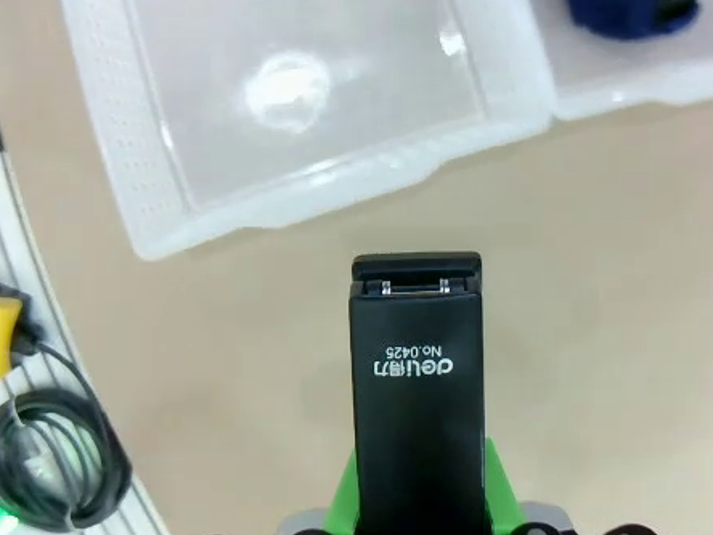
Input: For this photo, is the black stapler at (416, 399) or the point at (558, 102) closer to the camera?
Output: black stapler at (416, 399)
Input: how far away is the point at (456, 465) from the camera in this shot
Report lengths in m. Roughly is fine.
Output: 0.11
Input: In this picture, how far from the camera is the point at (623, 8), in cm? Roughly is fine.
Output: 29
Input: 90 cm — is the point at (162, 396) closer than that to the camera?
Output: yes
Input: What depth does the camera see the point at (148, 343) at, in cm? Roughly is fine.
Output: 36
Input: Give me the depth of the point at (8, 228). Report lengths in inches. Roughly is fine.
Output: 19
